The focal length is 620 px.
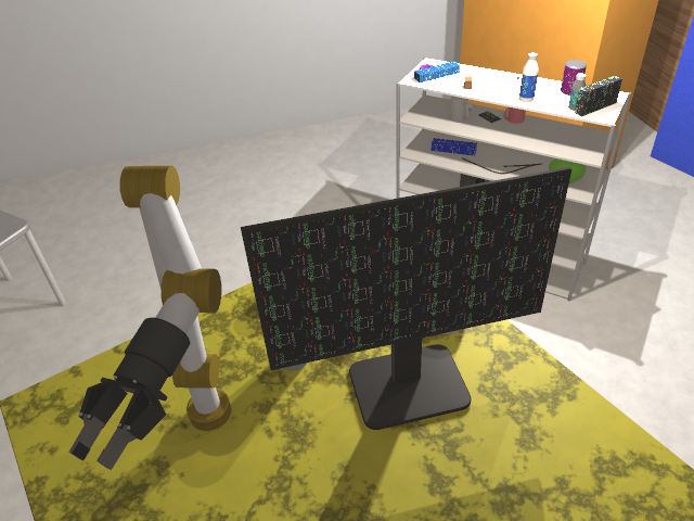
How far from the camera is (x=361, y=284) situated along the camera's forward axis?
3.435 ft

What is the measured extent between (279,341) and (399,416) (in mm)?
296

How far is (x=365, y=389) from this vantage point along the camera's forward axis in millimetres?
1256

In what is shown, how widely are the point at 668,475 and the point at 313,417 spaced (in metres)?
0.650

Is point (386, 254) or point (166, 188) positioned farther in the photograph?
point (386, 254)

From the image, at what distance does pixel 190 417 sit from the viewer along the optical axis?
3.943ft

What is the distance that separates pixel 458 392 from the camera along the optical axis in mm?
1238

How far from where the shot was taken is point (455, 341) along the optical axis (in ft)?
4.434

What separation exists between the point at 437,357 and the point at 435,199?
45.9 centimetres

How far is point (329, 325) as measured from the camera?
1092mm

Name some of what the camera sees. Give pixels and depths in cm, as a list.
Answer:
- monitor (405, 284): 107.1 cm

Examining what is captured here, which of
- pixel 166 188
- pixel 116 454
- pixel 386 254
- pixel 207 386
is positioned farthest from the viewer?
pixel 207 386

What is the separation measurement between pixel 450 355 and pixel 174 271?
0.659 meters

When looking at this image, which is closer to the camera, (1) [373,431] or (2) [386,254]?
(2) [386,254]

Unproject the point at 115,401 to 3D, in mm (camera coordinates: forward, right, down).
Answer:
(809, -303, 184)

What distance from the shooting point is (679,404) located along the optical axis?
7.407 ft

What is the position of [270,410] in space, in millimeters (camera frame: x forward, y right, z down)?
(1241, -153, 301)

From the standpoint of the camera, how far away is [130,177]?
2.994 feet
